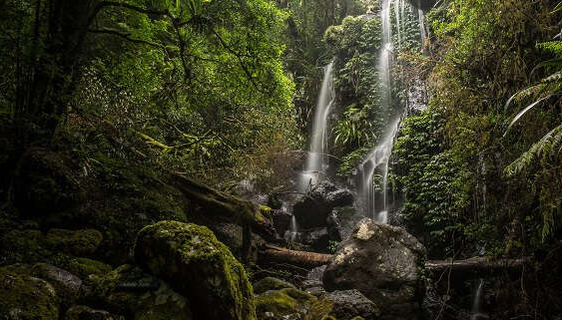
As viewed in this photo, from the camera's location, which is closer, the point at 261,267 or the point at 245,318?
the point at 245,318

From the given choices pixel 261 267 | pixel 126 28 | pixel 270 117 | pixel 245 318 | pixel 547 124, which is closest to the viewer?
pixel 245 318

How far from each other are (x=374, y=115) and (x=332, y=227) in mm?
5929

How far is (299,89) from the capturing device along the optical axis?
1838 cm

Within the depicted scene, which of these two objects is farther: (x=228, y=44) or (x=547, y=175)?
(x=228, y=44)

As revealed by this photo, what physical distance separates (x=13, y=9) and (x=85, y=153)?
7.13 feet

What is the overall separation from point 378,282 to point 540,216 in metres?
2.77

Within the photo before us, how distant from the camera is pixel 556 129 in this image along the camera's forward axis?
3.99 metres

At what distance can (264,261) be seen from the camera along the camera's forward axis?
27.8 ft

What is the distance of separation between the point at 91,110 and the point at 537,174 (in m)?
6.53

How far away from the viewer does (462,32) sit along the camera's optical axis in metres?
7.41

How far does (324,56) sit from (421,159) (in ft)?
34.4

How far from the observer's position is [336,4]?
2050 centimetres

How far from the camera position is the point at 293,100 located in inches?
721

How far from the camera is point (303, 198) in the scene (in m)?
12.2

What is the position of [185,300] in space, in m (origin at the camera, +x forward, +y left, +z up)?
(4.07, 1.05, -1.55)

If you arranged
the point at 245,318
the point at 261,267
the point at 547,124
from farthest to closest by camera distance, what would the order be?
the point at 261,267
the point at 547,124
the point at 245,318

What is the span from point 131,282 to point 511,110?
253 inches

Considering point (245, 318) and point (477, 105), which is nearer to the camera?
point (245, 318)

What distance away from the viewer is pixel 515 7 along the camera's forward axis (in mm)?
6184

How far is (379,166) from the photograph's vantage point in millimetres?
12756

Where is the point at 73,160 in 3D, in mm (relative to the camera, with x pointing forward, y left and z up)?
(5755, 3222, 0)

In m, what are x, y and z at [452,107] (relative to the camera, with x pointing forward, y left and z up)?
(6.94, -3.25, 1.00)
